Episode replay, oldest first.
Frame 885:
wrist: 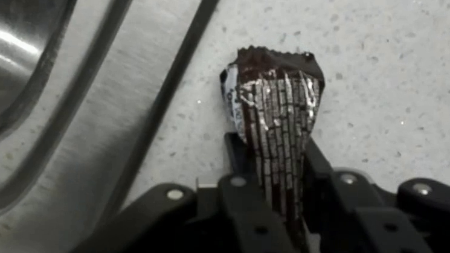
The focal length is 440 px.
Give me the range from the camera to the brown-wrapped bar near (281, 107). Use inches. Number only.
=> 6.0
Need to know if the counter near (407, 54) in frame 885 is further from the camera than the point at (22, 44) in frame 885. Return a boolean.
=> False
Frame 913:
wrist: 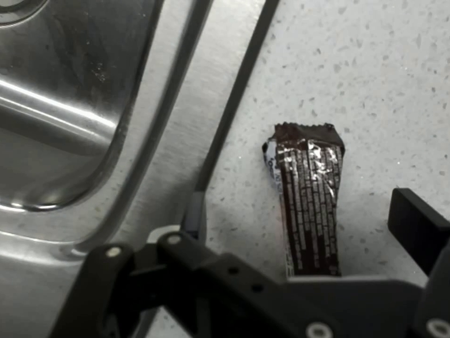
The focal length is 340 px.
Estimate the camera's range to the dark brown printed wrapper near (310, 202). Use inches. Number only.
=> 5.9
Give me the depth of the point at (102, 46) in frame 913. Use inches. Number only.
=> 11.3
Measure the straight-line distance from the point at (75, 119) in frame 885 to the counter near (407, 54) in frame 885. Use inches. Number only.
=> 5.2
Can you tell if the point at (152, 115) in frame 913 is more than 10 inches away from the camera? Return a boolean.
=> False
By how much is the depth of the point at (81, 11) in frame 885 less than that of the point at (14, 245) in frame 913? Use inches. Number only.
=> 1.1
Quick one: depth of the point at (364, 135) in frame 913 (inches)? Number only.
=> 6.7
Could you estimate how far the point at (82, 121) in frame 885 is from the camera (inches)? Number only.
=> 6.8
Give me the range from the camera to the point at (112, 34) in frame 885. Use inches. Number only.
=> 6.5
